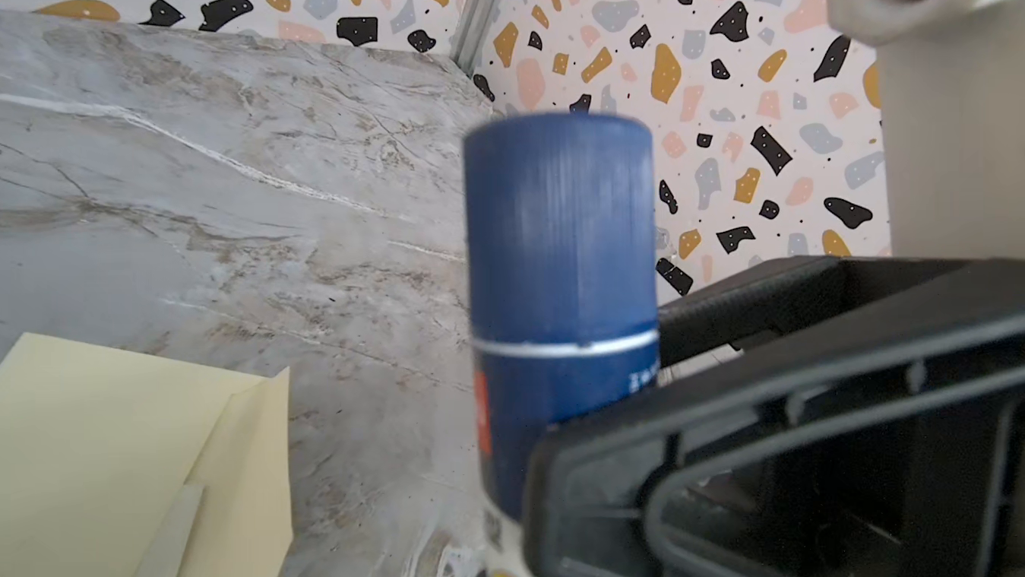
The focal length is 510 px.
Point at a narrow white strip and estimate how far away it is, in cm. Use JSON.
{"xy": [510, 350], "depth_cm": 6.2}
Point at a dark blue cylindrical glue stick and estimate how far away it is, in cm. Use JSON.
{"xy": [561, 172], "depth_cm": 5.8}
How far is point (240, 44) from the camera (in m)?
0.495
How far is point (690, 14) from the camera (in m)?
0.602
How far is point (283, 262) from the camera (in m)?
0.361
